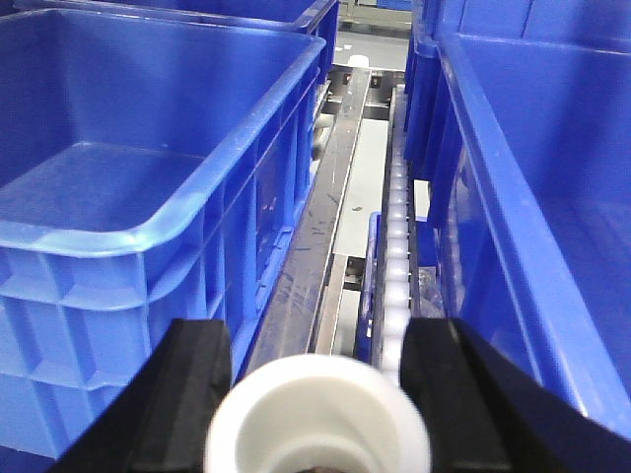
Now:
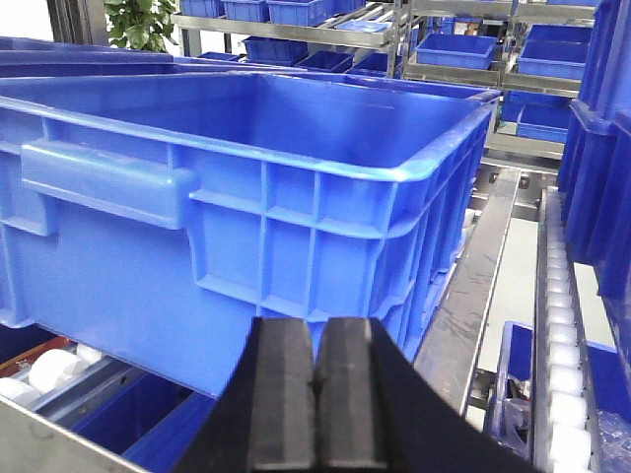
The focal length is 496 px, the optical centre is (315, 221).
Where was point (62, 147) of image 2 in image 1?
out of view
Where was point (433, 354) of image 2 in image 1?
[271, 337]
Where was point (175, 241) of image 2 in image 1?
out of view
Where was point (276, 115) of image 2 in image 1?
[89, 60]
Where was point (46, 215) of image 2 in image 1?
out of view
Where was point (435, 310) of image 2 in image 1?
[276, 280]
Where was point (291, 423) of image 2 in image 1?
out of view
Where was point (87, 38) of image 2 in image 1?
out of view
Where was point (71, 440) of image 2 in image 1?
out of view
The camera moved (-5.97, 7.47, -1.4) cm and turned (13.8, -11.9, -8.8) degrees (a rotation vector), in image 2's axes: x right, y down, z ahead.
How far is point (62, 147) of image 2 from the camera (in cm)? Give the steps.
Match in image 1: out of view, so can't triangulate
Estimated depth ≈ 27.4 cm
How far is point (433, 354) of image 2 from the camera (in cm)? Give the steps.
Match in image 1: (271, 337)
Lens distortion: small
Without the rotation = (271, 337) rotated by (-13.8, 11.9, 8.8) degrees = (347, 472)
Disparity in y = 472 - 354 = 118 px
Pixels from centre = 472 - 221 = 251 px
Depth = (focal length × move down - pixels from centre × move ahead) / disparity = (496 × 7.47 - 251 × (-1.4)) / 118 = (3705.12 - (-351.4)) / 118 = 4056.52 / 118 = 34.4 cm
